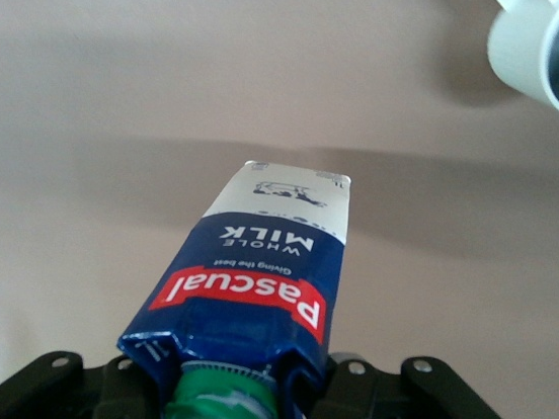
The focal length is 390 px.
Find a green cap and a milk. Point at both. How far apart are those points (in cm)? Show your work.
Green cap: pixel (223, 408), depth ≈ 9.7 cm
Milk: pixel (268, 254), depth ≈ 13.2 cm
Offset across the image ≈ 3.5 cm
Depth offset = 13.2 − 9.7 = 3.5 cm
Straight-line distance = √(offset across the image² + depth offset²) = √(3.5² + 3.5²) = 4.9 cm
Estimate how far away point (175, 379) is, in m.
0.11
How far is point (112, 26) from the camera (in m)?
0.34
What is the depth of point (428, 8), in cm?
29.4
